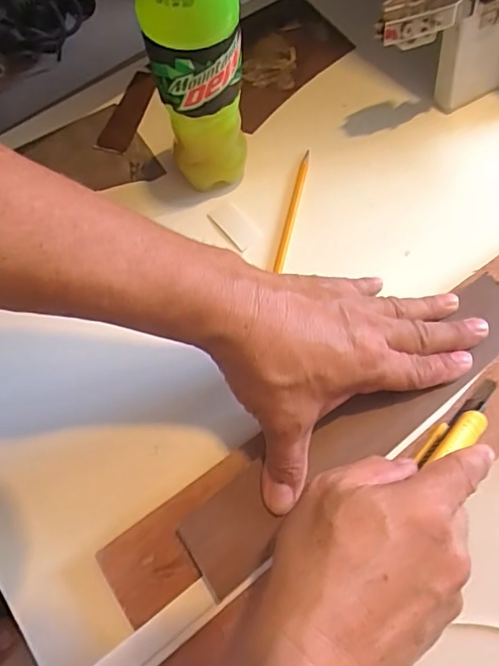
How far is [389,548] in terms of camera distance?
23.9cm

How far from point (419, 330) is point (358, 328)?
52 mm

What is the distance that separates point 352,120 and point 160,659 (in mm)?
443

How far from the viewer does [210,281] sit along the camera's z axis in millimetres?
265

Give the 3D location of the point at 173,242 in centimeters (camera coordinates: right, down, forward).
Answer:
(-3.8, -4.5, 26.4)

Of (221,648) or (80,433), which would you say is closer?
(221,648)

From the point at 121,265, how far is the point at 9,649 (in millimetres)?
372

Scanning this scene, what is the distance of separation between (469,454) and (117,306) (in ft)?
0.681

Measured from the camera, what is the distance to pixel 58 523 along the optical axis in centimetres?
38.4

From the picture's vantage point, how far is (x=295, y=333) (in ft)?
0.928

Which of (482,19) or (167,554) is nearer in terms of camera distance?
(167,554)

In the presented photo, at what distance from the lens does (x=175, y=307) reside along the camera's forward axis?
0.844 ft

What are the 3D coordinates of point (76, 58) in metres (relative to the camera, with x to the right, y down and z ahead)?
(-0.222, -0.354, 0.676)

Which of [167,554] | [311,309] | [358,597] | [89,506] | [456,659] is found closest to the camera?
[358,597]

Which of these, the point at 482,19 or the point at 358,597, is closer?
the point at 358,597

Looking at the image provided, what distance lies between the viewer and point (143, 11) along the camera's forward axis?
12.24 inches

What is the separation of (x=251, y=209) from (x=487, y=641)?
0.407m

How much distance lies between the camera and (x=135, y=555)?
0.348m

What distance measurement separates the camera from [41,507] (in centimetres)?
38.8

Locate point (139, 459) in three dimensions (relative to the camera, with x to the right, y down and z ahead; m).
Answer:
(-0.079, 0.092, 0.393)

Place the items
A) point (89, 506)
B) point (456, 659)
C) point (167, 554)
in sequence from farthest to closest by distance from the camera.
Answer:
1. point (456, 659)
2. point (89, 506)
3. point (167, 554)

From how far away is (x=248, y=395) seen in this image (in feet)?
0.967
